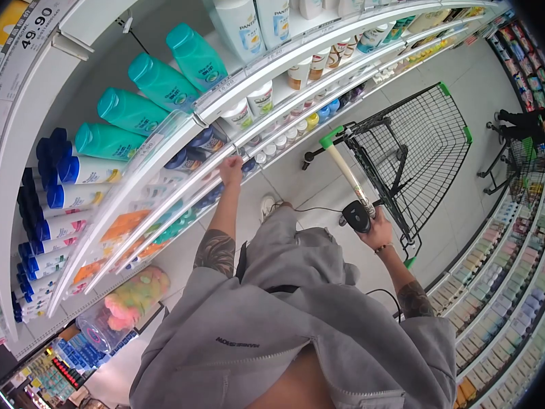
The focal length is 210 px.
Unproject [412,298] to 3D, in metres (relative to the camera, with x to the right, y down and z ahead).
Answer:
(0.334, 0.216, 0.377)

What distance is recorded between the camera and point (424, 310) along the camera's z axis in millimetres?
330

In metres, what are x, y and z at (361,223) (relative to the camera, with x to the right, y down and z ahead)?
(0.246, 0.052, 0.546)

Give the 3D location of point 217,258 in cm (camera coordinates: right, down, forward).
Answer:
(-10.4, 10.4, 38.2)

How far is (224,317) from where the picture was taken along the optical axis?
0.878 ft

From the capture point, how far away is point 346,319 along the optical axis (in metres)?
0.305

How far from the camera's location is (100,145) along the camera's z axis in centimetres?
21.2

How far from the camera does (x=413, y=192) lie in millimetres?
902

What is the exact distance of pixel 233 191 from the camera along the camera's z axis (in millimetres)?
547

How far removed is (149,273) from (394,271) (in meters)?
1.680

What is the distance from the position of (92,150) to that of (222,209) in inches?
12.99

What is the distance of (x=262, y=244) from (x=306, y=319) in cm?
34.3

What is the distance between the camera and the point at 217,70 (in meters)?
0.263

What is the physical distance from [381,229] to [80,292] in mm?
1369

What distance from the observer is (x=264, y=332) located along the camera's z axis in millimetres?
263

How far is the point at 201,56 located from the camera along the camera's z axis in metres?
0.210

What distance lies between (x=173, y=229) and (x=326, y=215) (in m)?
1.017
